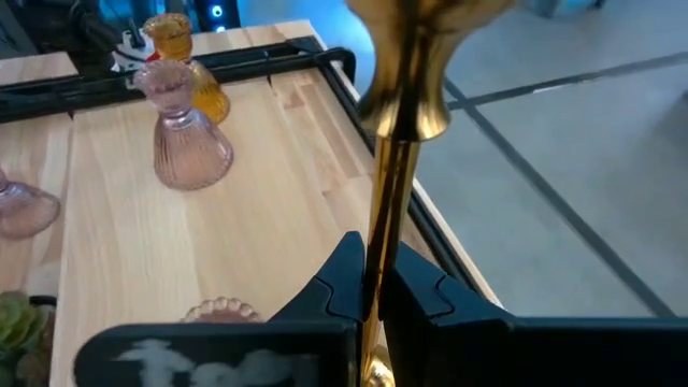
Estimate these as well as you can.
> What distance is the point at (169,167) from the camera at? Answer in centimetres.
29.1 cm
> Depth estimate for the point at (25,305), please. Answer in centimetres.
30.2 cm
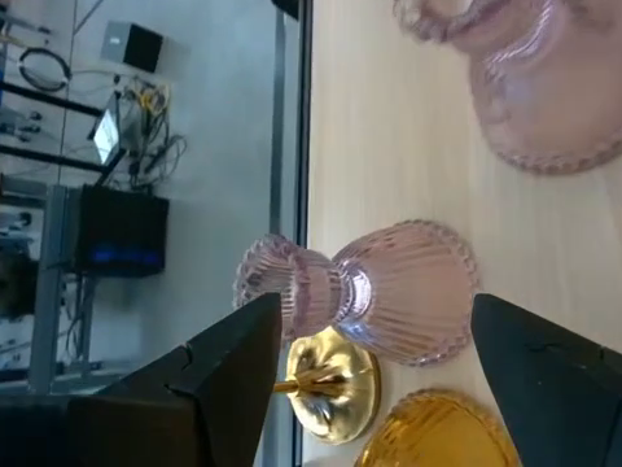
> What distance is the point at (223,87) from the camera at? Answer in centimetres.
242.7 cm
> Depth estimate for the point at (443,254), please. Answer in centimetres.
18.1 cm
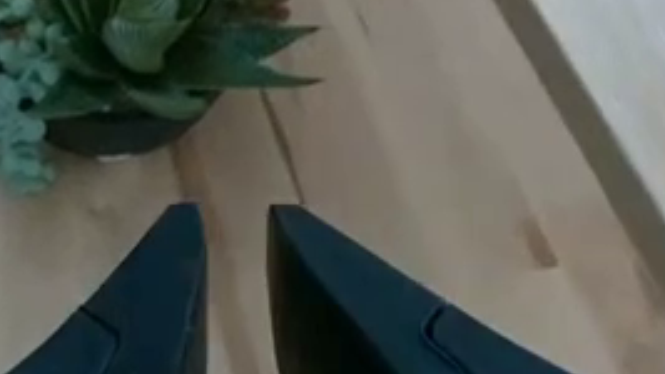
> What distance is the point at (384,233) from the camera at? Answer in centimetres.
32.1 cm
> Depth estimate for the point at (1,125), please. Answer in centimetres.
25.0 cm
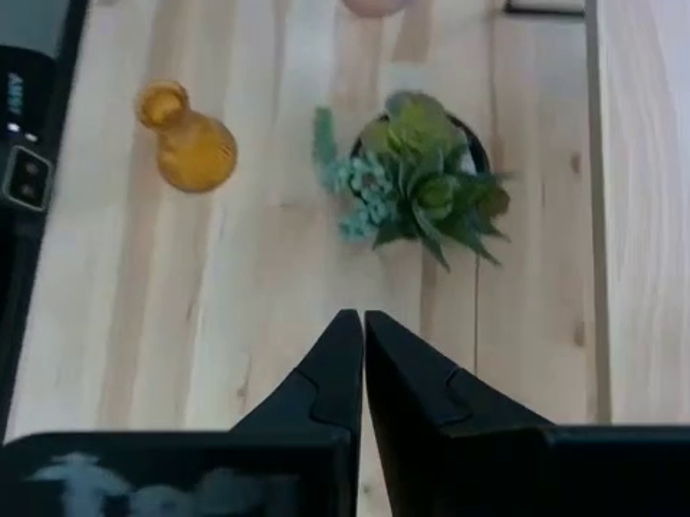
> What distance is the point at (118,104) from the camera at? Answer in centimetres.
40.7 cm
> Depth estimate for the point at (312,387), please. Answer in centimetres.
6.9 cm
